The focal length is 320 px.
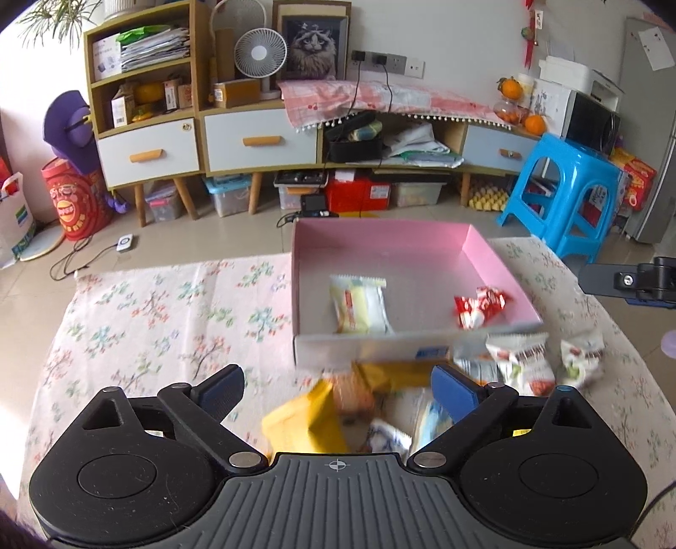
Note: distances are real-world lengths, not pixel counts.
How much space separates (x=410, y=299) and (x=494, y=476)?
0.32 meters

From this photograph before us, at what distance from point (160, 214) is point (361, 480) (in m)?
1.24

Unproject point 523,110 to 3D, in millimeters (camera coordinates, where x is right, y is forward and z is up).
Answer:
(852, 1098, 839)

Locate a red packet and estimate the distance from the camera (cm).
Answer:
(480,306), 31.1 cm

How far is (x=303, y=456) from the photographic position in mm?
61

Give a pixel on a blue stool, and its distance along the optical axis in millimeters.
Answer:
[566, 190], 817 millimeters

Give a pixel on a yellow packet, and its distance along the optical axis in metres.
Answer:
(304, 422), 0.199 metres

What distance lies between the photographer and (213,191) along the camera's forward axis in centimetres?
100.6

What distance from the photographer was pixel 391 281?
15.00 inches

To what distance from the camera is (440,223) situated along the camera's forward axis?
1.354 ft

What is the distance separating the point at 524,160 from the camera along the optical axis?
109.6 cm

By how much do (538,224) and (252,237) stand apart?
1.01m

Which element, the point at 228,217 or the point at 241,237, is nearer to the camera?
the point at 241,237

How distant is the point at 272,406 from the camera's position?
0.839 feet

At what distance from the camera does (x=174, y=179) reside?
944 millimetres

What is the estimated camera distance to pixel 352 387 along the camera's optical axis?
251mm

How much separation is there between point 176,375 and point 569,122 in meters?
1.55

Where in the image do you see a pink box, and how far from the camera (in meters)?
(380, 243), 0.424 meters

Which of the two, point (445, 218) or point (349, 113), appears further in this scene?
point (445, 218)

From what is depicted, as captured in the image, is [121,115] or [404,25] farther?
[404,25]

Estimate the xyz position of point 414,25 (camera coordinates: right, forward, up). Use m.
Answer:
(0.302, 0.902, 1.069)

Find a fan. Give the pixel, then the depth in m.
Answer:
(260, 55), 0.798 m

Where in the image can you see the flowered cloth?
(161, 313)
